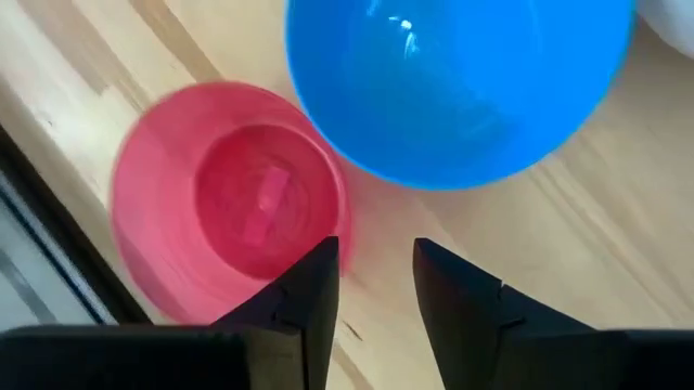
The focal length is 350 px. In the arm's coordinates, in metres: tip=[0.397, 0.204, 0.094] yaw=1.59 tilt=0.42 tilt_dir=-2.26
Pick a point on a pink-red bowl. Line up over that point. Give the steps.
Pink-red bowl: at (221, 206)
Where the gripper would land: (421, 219)
Gap right in the picture ≈ -0.118 m
Gap up in the picture ≈ 0.006 m
Picture right, in the arm's axes = (cos(yaw), sin(yaw)) = (cos(1.59), sin(1.59)) = (-0.019, 1.000)
Picture up, in the arm's axes = (-sin(yaw), cos(yaw)) = (-1.000, -0.019)
Move = gap right × picture right + gap up × picture up = -0.118 × (-0.019, 1.000) + 0.006 × (-1.000, -0.019) = (-0.004, -0.118) m
New position = tip + move = (0.397, 0.204) + (-0.004, -0.118) = (0.393, 0.086) m
Distance to move = √((-0.004)² + (-0.118)²) = 0.118 m
Lined up to begin with (within 0.02 m)? 0.118 ≥ 0.02, so no
